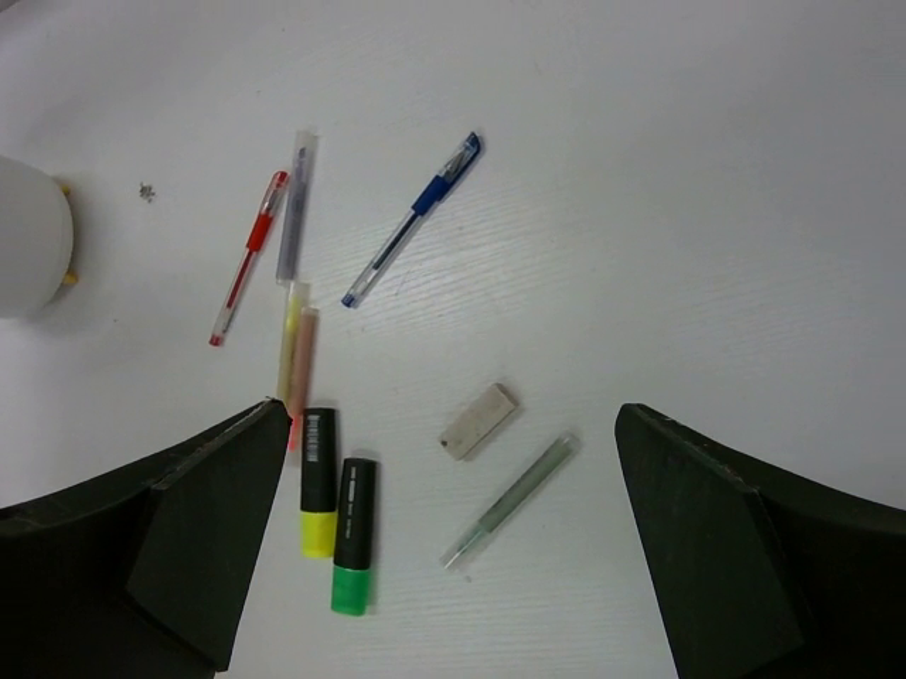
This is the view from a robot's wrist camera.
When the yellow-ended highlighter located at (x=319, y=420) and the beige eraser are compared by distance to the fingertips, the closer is the beige eraser.
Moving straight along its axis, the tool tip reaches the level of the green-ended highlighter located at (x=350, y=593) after 3.3 cm.
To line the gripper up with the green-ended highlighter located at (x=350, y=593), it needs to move 6.6 cm to the left.
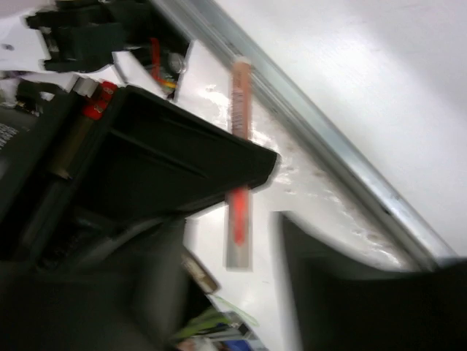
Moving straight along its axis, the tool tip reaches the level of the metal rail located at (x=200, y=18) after 30.7 cm.
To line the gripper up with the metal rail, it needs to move 4.1 cm to the left.
